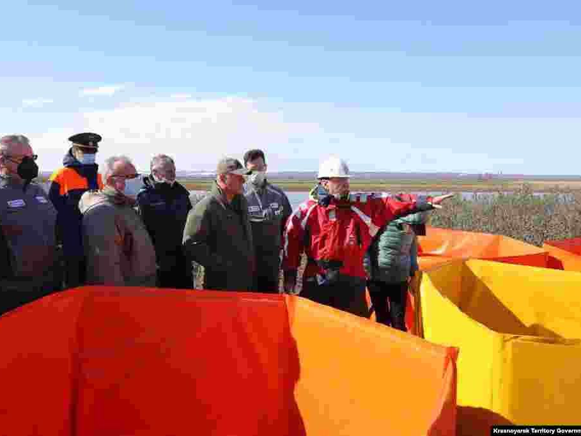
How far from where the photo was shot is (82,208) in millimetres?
3568

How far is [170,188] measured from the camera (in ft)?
15.7

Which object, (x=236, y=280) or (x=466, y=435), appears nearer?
(x=466, y=435)

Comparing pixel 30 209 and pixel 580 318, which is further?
pixel 580 318

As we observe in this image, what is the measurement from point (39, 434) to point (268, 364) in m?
1.41

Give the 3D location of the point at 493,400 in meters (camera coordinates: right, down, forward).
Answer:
(1.24, 1.12, 3.04)

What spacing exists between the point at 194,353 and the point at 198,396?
0.27 metres

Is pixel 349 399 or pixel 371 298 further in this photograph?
pixel 371 298

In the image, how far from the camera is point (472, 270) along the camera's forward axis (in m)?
5.31

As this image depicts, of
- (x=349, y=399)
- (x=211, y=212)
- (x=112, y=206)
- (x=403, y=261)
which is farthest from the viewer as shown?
(x=403, y=261)

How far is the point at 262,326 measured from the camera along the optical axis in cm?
325

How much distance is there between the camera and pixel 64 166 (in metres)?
4.32

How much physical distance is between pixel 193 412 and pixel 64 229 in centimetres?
162

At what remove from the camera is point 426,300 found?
4.42 metres

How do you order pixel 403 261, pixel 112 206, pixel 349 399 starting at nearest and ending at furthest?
pixel 349 399 < pixel 112 206 < pixel 403 261

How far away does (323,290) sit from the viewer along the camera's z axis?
14.9 ft

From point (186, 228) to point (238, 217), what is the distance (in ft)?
1.56

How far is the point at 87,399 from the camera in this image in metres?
3.10

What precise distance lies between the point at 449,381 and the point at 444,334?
1.57m

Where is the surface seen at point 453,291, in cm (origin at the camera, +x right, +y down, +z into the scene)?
(173, 78, 528)

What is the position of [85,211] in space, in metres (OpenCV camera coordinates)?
(-1.45, -0.04, 3.50)

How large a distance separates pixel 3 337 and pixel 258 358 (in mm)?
1502

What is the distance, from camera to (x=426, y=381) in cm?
252
